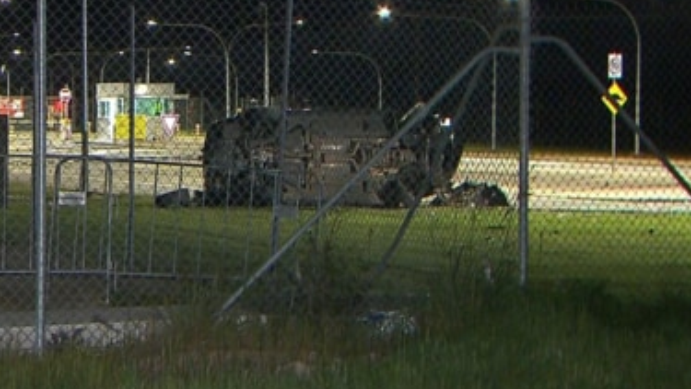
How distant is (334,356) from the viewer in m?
8.34

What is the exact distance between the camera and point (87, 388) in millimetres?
7134

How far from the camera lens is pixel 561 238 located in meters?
17.8

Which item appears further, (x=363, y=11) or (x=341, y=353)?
(x=363, y=11)

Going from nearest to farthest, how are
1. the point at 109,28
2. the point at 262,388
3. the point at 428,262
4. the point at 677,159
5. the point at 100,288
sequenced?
the point at 262,388 < the point at 100,288 < the point at 428,262 < the point at 109,28 < the point at 677,159

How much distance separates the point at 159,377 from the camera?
7551 mm

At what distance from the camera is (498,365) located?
7.90 metres

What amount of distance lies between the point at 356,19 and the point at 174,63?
1169 centimetres

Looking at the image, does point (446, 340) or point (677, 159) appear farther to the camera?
point (677, 159)

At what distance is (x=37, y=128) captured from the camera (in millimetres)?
8388

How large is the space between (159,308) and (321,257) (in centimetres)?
114

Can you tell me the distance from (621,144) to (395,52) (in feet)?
94.0

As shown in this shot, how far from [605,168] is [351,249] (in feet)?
73.8

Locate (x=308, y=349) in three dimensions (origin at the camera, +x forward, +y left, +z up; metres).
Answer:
(8.50, 0.22, -0.93)

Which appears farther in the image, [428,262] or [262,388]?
[428,262]

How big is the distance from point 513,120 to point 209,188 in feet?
15.6

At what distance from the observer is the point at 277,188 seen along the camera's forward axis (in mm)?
10178

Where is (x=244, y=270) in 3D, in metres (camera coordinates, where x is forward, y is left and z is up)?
(11.27, 0.81, -0.60)

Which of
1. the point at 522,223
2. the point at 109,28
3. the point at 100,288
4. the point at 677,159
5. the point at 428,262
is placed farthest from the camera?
the point at 677,159

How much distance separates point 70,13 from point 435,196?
841 centimetres

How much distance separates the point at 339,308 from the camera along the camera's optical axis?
947cm

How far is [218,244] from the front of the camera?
46.6ft

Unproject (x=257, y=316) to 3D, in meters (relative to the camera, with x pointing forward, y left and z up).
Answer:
(8.98, 0.56, -0.77)
